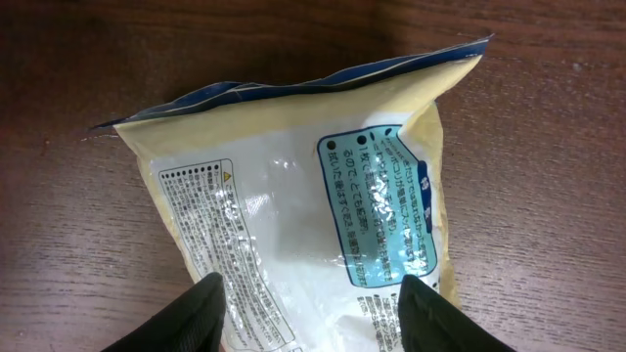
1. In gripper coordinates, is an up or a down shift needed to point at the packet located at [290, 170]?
Up.
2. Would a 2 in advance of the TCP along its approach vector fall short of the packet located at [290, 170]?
No.
